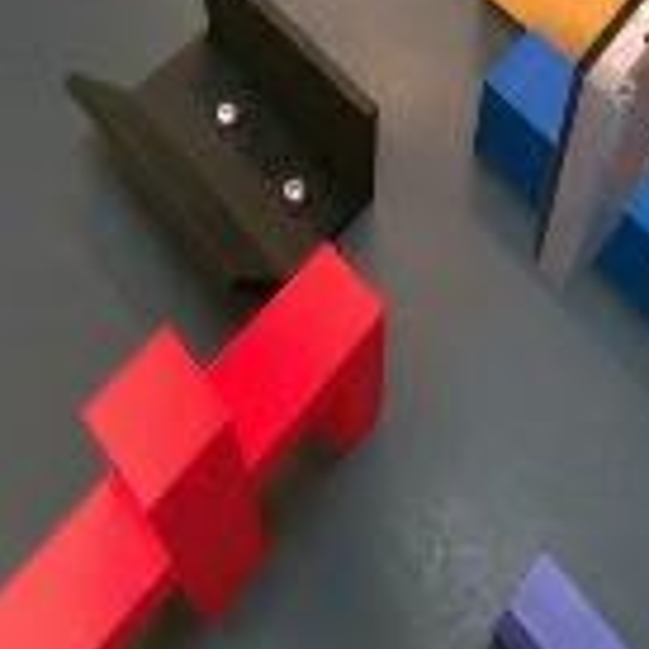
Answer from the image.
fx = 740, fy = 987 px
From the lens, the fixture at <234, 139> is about 36.4 cm away.
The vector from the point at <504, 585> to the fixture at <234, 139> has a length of 19.8 cm.
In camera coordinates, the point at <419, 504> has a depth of 29.9 cm.
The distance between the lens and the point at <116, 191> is 36.1 cm.
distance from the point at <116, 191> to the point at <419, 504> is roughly 18.3 cm
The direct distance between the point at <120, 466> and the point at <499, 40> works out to 27.8 cm.
